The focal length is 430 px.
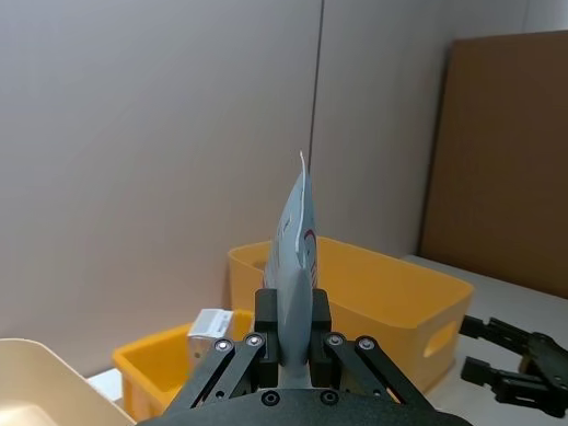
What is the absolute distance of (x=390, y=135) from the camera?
0.885 m

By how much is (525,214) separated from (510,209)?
0.030m

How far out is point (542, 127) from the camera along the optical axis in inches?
33.64

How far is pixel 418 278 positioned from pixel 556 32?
0.582m

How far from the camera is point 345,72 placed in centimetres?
73.6

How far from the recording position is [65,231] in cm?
44.4

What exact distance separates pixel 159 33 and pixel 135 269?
0.902ft

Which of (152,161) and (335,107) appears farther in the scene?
(335,107)

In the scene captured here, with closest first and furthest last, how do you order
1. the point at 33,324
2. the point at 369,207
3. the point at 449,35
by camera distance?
the point at 33,324
the point at 369,207
the point at 449,35

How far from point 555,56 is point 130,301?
871 mm

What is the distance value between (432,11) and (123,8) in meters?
0.692

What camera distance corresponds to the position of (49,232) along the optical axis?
0.433m

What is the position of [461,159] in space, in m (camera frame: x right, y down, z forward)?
(0.396, -0.120, 0.970)

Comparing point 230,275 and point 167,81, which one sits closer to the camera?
point 167,81

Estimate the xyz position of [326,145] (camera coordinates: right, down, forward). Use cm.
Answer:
(7.3, -11.6, 74.4)

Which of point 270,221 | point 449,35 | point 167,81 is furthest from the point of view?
point 449,35

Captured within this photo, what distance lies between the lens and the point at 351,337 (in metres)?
0.467

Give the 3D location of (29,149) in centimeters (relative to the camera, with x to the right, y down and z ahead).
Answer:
(-24.3, -6.0, 40.3)

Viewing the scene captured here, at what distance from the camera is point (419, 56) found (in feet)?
2.962

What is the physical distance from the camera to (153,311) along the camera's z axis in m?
0.550

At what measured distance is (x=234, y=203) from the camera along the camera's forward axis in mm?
615

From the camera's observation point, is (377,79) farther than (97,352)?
Yes

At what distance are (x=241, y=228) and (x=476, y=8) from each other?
2.772 feet
